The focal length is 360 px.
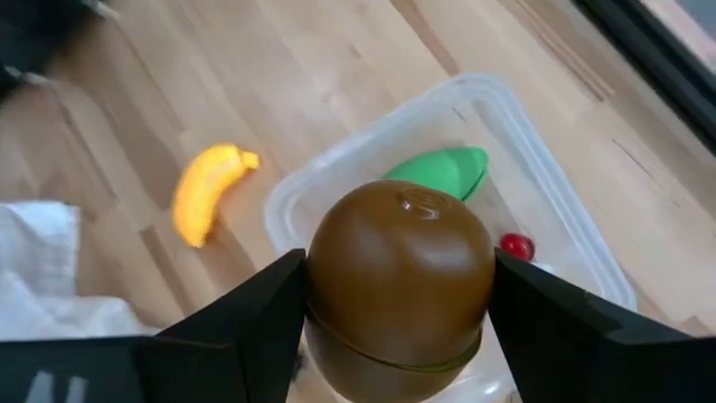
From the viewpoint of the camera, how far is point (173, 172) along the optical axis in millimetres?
331

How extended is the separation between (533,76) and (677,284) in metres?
0.167

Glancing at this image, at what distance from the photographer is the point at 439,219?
0.288 ft

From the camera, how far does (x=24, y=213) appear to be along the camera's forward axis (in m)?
0.332

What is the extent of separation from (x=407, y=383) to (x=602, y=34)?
0.886ft

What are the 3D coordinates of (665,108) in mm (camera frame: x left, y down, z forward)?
(-197, -62, 236)

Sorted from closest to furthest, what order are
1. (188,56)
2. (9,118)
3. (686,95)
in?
(686,95), (188,56), (9,118)

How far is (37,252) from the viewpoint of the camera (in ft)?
1.066

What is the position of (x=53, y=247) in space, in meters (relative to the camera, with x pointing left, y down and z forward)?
(0.295, 0.044, 0.339)

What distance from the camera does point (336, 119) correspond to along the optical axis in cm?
29.2

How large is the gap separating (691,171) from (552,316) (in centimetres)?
24.0

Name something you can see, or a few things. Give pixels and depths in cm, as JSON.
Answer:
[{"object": "brown kiwi", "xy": [399, 290], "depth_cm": 8.1}]

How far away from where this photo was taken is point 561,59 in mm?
252

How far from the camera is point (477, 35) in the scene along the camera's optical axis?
26.6 cm

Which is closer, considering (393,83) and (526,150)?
(526,150)

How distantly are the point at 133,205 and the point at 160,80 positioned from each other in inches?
4.76

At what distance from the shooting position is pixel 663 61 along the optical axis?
22.8 centimetres

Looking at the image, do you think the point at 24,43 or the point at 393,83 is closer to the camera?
the point at 393,83
